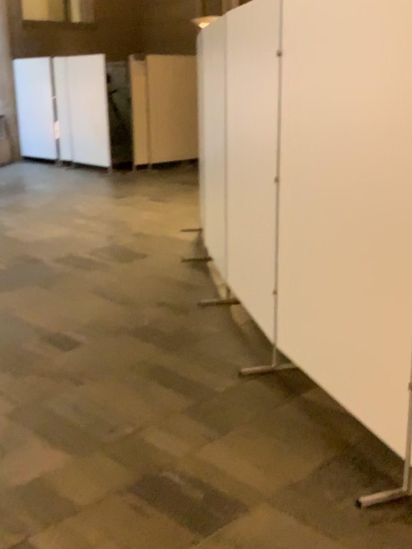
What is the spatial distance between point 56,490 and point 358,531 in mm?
1141

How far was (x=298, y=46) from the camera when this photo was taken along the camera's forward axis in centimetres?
304

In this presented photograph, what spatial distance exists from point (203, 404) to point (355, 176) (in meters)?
1.34

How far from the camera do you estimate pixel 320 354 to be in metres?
3.18

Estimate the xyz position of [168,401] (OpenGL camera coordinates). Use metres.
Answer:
(-0.19, -0.63, -3.35)

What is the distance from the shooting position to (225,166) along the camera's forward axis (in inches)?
166

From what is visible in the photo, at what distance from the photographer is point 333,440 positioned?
298 centimetres

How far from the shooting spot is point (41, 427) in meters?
3.12

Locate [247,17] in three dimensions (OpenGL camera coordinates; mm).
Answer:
(232, 1433, -3791)

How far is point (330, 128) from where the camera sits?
9.32 ft

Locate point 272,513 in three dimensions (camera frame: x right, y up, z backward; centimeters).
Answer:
(24, -87, -247)

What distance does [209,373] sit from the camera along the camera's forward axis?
145 inches

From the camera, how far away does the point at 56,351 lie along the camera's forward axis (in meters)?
3.98

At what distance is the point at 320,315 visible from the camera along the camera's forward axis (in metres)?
3.12

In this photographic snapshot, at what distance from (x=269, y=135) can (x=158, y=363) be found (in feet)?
4.57
